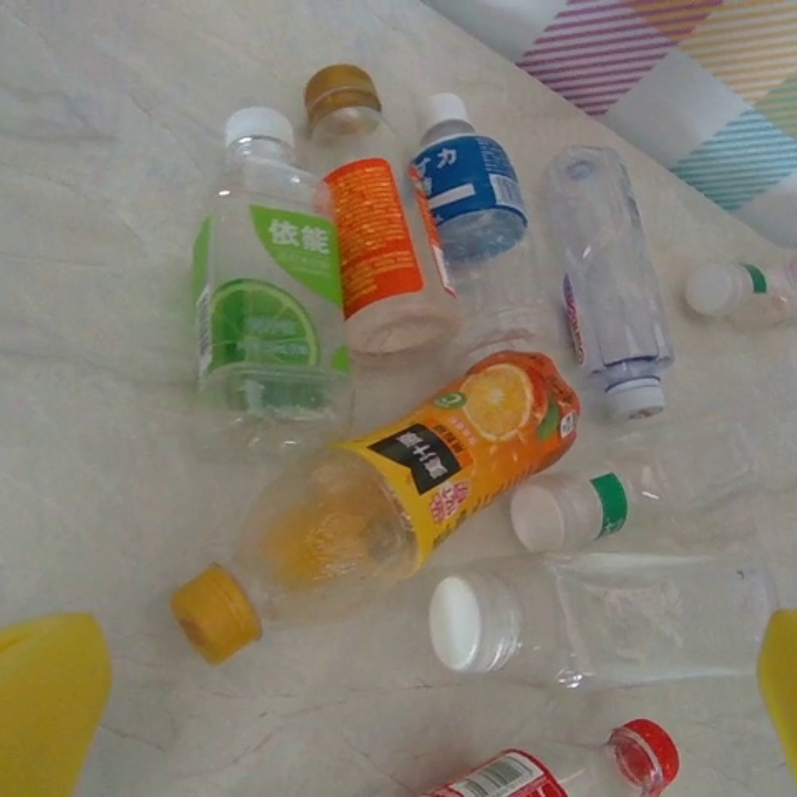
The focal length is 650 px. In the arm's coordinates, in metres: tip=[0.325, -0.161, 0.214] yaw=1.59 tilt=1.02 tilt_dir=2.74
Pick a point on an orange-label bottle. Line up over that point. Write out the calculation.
Orange-label bottle: pixel (372, 218)
Where the gripper would land: (144, 682)
Offset right in the image ≈ 0.054 m
Offset up in the image ≈ 0.196 m
Image right, in the arm's axes = (cos(yaw), sin(yaw)) = (cos(1.59), sin(1.59)) = (-0.019, 1.000)
Image up, in the arm's axes = (-sin(yaw), cos(yaw)) = (-1.000, -0.019)
Move = offset right × image right + offset up × image up = 0.054 × (-0.019, 1.000) + 0.196 × (-1.000, -0.019) = (-0.197, 0.050) m
New position = tip + move = (0.325, -0.161) + (-0.197, 0.050) = (0.128, -0.111) m
Length of the move = √((-0.197)² + 0.050²) = 0.203 m
Lined up already (within 0.02 m)? 0.203 ≥ 0.02, so no
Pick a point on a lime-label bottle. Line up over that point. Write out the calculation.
Lime-label bottle: pixel (263, 299)
Where the gripper would land: (144, 682)
Offset right in the image ≈ 0.009 m
Offset up in the image ≈ 0.137 m
Image right, in the arm's axes = (cos(yaw), sin(yaw)) = (cos(1.59), sin(1.59)) = (-0.019, 1.000)
Image up, in the arm's axes = (-sin(yaw), cos(yaw)) = (-1.000, -0.019)
Move = offset right × image right + offset up × image up = 0.009 × (-0.019, 1.000) + 0.137 × (-1.000, -0.019) = (-0.137, 0.006) m
New position = tip + move = (0.325, -0.161) + (-0.137, 0.006) = (0.188, -0.155) m
Length of the move = √((-0.137)² + 0.006²) = 0.137 m
Lined up already (within 0.02 m)? 0.137 ≥ 0.02, so no
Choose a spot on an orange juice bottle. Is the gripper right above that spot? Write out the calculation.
Orange juice bottle: pixel (405, 482)
Where the gripper would land: (144, 682)
Offset right in the image ≈ 0.071 m
Offset up in the image ≈ 0.072 m
Image right, in the arm's axes = (cos(yaw), sin(yaw)) = (cos(1.59), sin(1.59)) = (-0.019, 1.000)
Image up, in the arm's axes = (-sin(yaw), cos(yaw)) = (-1.000, -0.019)
Move = offset right × image right + offset up × image up = 0.071 × (-0.019, 1.000) + 0.072 × (-1.000, -0.019) = (-0.073, 0.070) m
New position = tip + move = (0.325, -0.161) + (-0.073, 0.070) = (0.252, -0.091) m
Length of the move = √((-0.073)² + 0.070²) = 0.101 m
Lined up (within 0.02 m)? 0.101 ≥ 0.02, so no
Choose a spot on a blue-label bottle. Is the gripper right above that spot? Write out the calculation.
Blue-label bottle: pixel (470, 190)
Where the gripper would land: (144, 682)
Offset right in the image ≈ 0.107 m
Offset up in the image ≈ 0.234 m
Image right, in the arm's axes = (cos(yaw), sin(yaw)) = (cos(1.59), sin(1.59)) = (-0.019, 1.000)
Image up, in the arm's axes = (-sin(yaw), cos(yaw)) = (-1.000, -0.019)
Move = offset right × image right + offset up × image up = 0.107 × (-0.019, 1.000) + 0.234 × (-1.000, -0.019) = (-0.236, 0.103) m
New position = tip + move = (0.325, -0.161) + (-0.236, 0.103) = (0.089, -0.058) m
Length of the move = √((-0.236)² + 0.103²) = 0.257 m
Lined up (within 0.02 m)? 0.257 ≥ 0.02, so no
